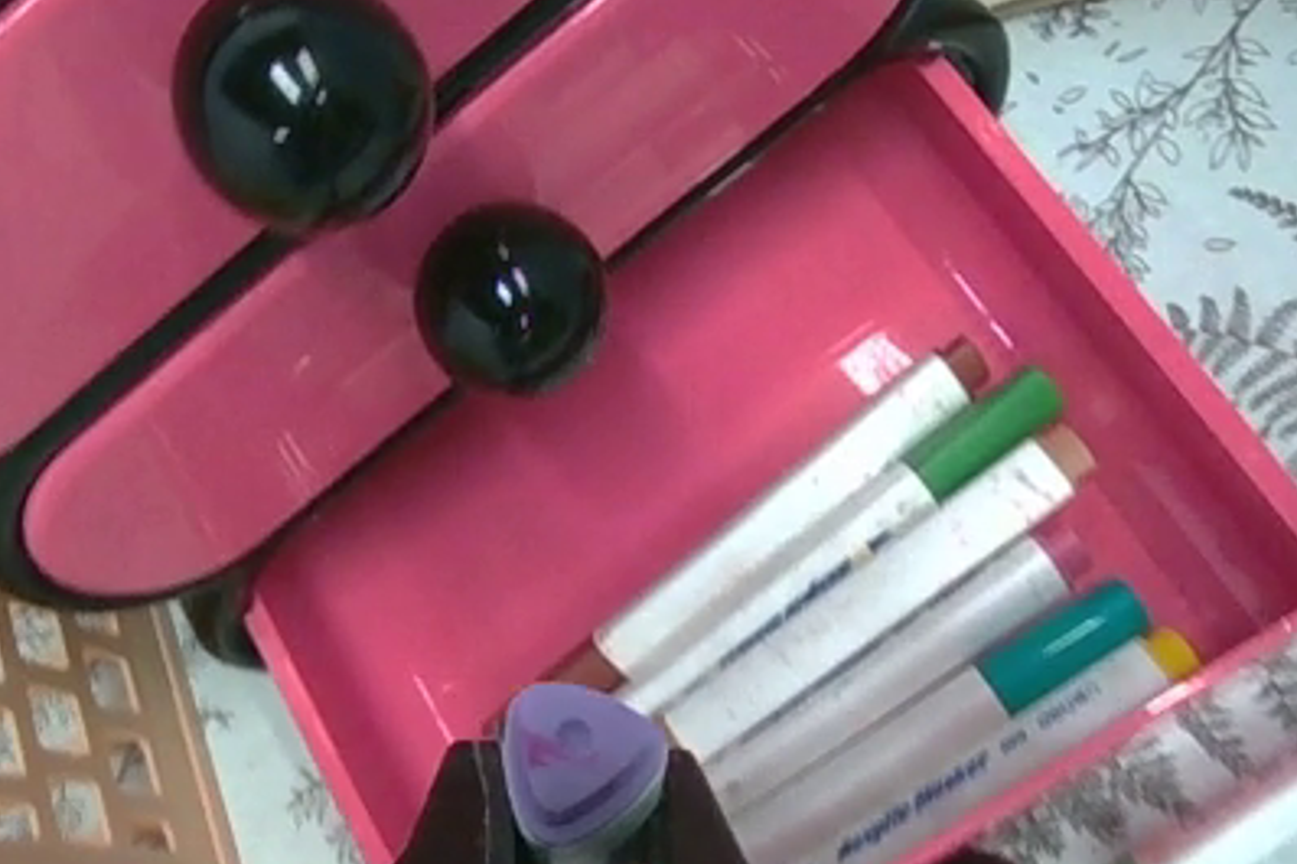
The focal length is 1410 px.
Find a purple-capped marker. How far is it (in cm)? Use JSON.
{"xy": [578, 748], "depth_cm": 12.0}
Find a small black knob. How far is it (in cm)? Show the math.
Position in the image: (301, 96)
Edge pixels: (177, 102), (428, 102)
Apparent size = 428 - 177 = 251 px
True size ≈ 3.0 cm
Depth = focal length × true size / apparent size = 1410 × 3.0 / 251 = 16.9 cm
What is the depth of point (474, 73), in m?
0.20
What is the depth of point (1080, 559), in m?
0.25
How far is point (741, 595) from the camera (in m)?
0.27
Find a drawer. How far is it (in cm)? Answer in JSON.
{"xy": [751, 1], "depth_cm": 21.2}
